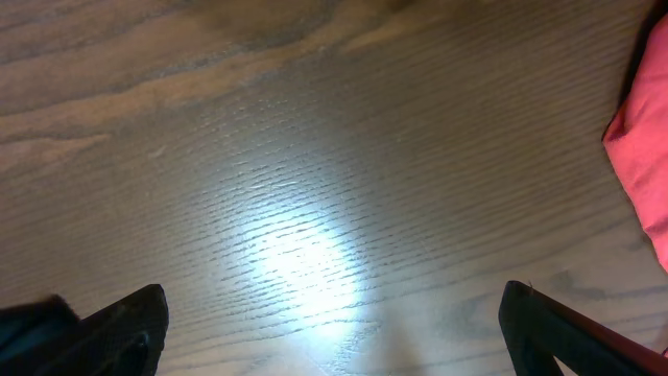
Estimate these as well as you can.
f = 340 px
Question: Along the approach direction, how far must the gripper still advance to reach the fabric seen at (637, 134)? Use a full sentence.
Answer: For the fingertips to be even with the fabric seen at (637, 134), the arm must advance 4.6 in.

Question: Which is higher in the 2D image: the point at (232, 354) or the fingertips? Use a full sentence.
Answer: In the 2D image, the fingertips appear higher than the point at (232, 354).

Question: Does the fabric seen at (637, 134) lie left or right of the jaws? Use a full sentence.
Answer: Measured against the claw, the fabric seen at (637, 134) lies right.

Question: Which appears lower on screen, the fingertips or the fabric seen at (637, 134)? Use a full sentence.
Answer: In the image, the fingertips appear lower than the fabric seen at (637, 134).

